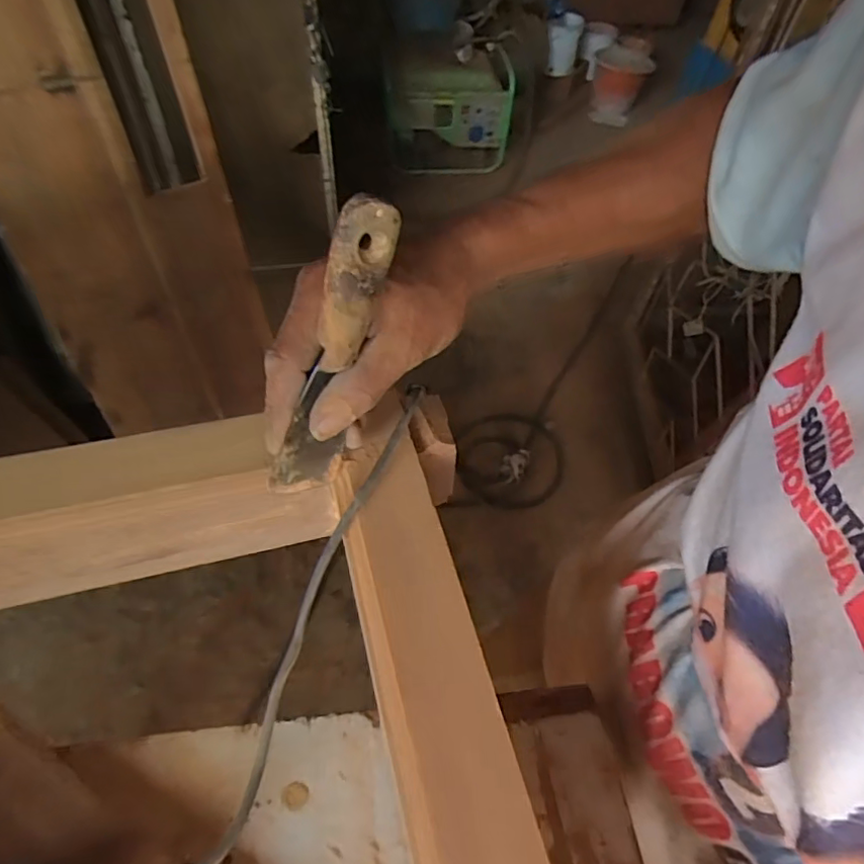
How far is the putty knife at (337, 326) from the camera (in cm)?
28.9
